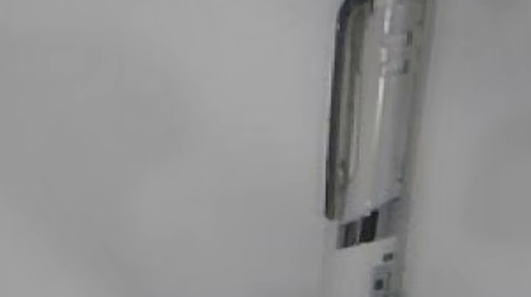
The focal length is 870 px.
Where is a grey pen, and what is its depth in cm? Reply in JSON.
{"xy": [377, 52], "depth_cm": 16.0}
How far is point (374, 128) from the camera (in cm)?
16.4
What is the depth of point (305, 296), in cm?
17.6
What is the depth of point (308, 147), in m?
0.17
